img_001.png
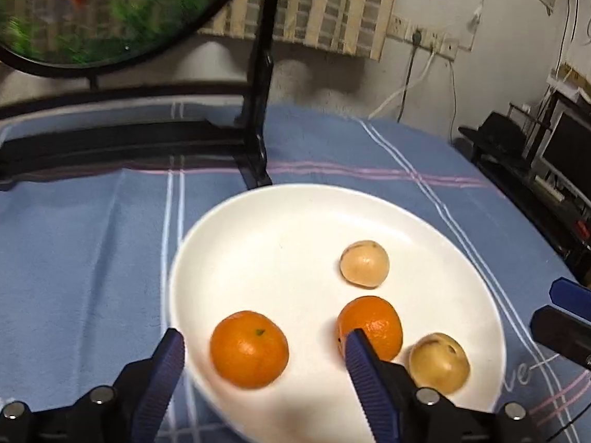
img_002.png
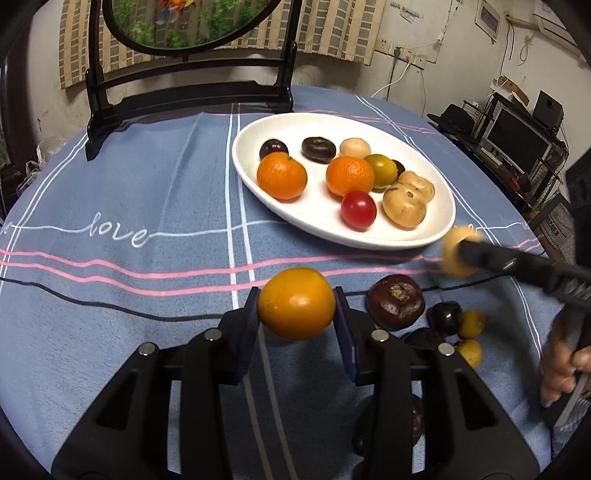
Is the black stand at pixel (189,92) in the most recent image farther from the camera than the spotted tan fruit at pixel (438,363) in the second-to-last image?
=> yes
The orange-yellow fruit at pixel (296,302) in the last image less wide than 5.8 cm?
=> yes
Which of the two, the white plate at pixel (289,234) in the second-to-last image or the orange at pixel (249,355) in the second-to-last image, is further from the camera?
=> the white plate
